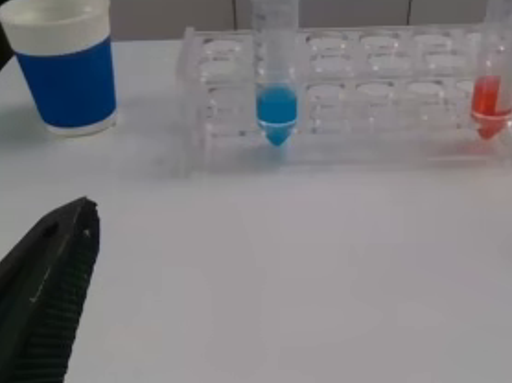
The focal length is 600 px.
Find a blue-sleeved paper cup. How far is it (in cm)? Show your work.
Position in the image: (78, 69)
Edges: (20, 65), (110, 59)
Size in pixels = √((110 - 20)² + (65 - 59)²) = 90 px
Physical size ≈ 6.3 cm
Depth = focal length × physical size / size in pixels = 600 × 6.3 / 90 = 42.0 cm
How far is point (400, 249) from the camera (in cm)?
34.9
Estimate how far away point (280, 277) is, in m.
0.335
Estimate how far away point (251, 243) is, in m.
0.358
